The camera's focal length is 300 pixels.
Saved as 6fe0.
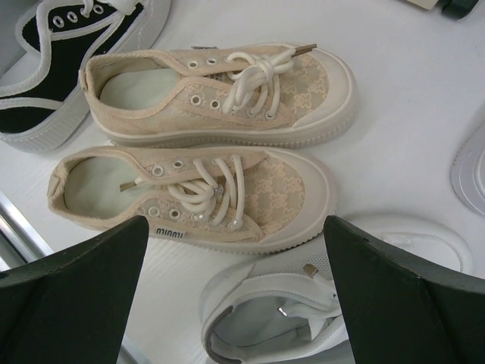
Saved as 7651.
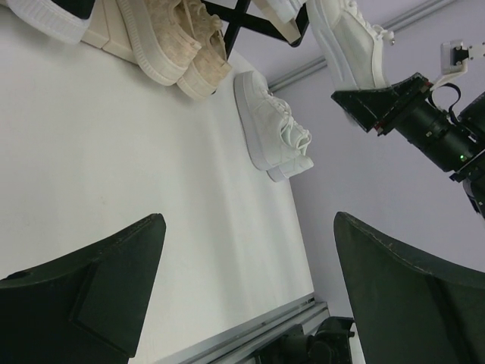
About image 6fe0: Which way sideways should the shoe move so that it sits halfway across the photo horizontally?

right

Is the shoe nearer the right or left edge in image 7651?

left

